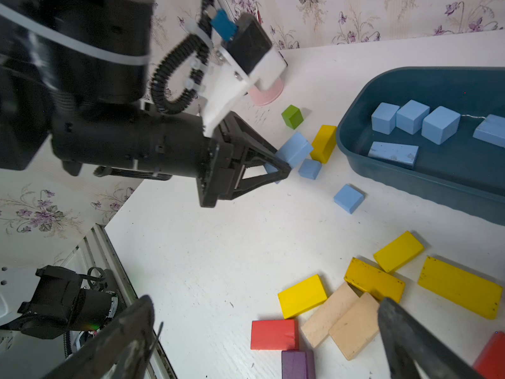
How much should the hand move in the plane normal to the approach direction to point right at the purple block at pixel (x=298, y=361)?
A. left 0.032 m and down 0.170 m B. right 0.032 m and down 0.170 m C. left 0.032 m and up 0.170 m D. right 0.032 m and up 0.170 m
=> B.
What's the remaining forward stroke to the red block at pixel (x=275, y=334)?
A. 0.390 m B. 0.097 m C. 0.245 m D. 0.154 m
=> B.
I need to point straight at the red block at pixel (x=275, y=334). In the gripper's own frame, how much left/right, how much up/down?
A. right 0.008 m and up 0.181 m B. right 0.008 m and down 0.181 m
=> B.
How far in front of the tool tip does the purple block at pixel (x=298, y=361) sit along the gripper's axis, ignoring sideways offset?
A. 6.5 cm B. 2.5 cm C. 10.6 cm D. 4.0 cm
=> A.
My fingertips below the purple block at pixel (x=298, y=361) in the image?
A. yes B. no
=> B.
